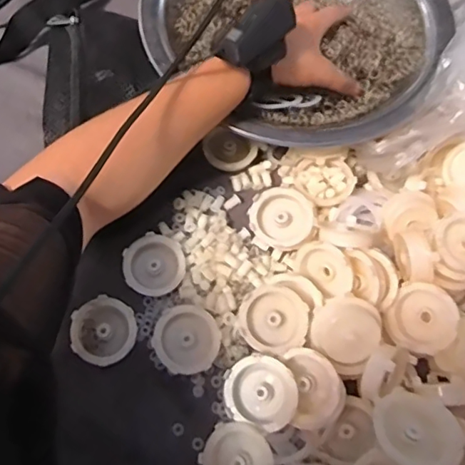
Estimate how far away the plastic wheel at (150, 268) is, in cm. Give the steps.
Opposite edges: (153, 232), (153, 297)
Physical size ≈ 5.7 cm
Size in the image = 297 − 232 = 65 px
Focal length ≈ 520 px
Depth = focal length × physical size ÷ size in the image = 520 × 5.7 ÷ 65 = 45.6 cm
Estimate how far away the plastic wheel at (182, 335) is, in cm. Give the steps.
Opposite edges: (151, 338), (221, 338)
Physical size ≈ 5.8 cm
Size in the image = 221 − 151 = 70 px
Depth = focal length × physical size ÷ size in the image = 520 × 5.8 ÷ 70 = 43.1 cm
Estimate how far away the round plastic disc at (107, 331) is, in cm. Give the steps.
Opposite edges: (103, 294), (103, 366)
Physical size ≈ 6.1 cm
Size in the image = 366 − 294 = 72 px
Depth = focal length × physical size ÷ size in the image = 520 × 6.1 ÷ 72 = 44.1 cm
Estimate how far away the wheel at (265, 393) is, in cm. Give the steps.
Opposite edges: (266, 355), (266, 432)
Physical size ≈ 5.9 cm
Size in the image = 432 − 355 = 77 px
Depth = focal length × physical size ÷ size in the image = 520 × 5.9 ÷ 77 = 39.8 cm
